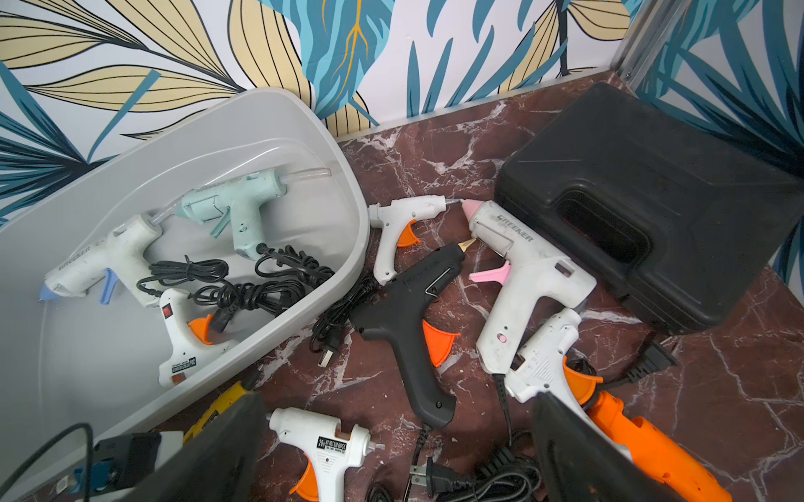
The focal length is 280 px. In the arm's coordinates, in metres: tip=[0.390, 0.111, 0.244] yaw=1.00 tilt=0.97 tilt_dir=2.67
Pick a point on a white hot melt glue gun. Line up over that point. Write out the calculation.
White hot melt glue gun: pixel (411, 210)
Where the gripper would land: (426, 410)
Error right in the picture ~ -0.009 m
Error up in the picture ~ 0.213 m
Picture right, in the arm's axes = (cos(yaw), sin(yaw)) = (cos(1.00), sin(1.00)) = (0.540, 0.841)
Picture up, in the arm's axes = (-sin(yaw), cos(yaw)) = (-0.841, 0.540)
Move = error right * picture right + error up * picture up = -0.009 * (0.540, 0.841) + 0.213 * (-0.841, 0.540) = (-0.184, 0.107) m
New position = tip + move = (0.390, 0.111) + (-0.184, 0.107) = (0.206, 0.218) m
Length of the move = sqrt((-0.184)**2 + 0.107**2) = 0.213 m
Lined up to begin with (within 0.02 m)? 0.213 >= 0.02, so no
